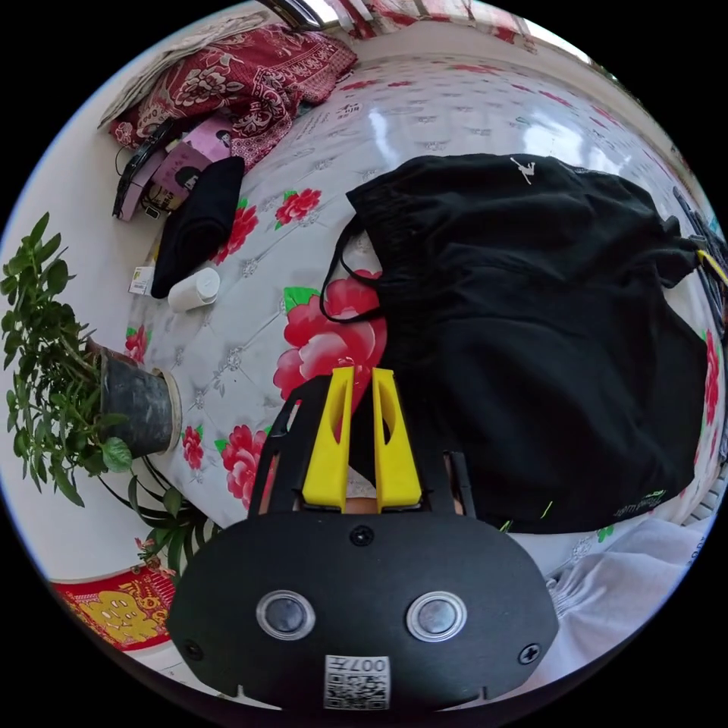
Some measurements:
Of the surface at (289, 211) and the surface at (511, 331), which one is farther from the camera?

surface at (289, 211)

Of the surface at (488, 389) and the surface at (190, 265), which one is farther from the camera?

surface at (190, 265)

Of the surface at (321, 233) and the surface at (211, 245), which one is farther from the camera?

surface at (211, 245)

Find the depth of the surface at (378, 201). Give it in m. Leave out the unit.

0.185

